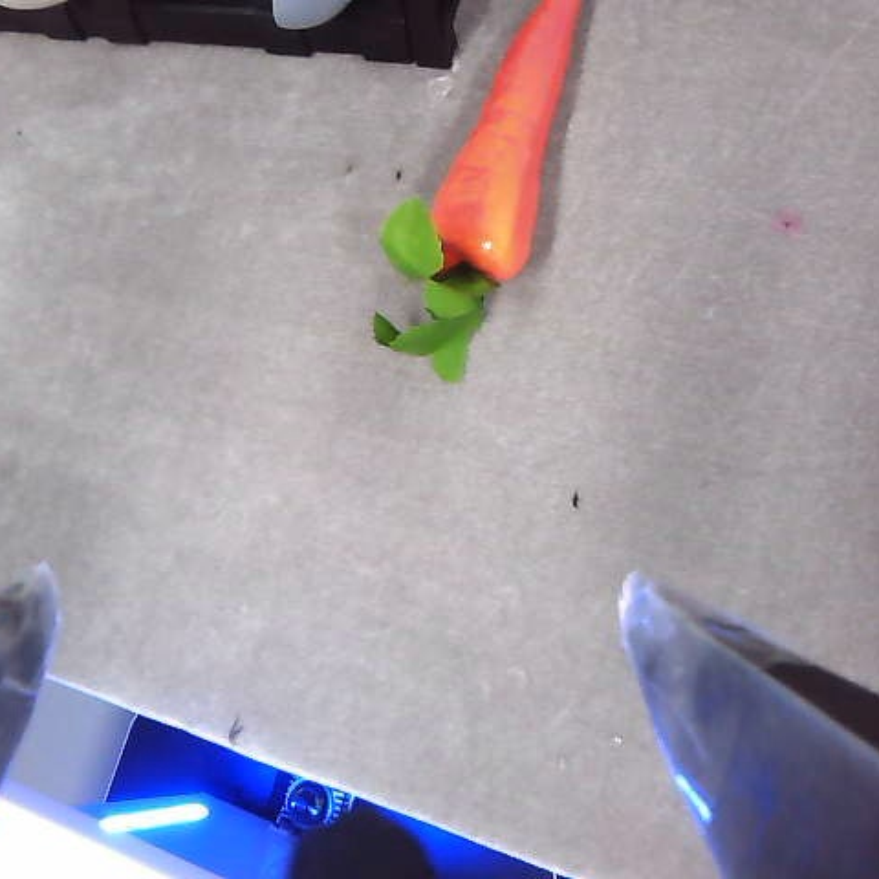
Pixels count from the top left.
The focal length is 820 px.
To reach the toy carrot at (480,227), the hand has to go right.
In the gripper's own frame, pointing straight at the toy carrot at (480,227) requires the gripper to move up.
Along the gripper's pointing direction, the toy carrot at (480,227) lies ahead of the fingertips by 21 cm.
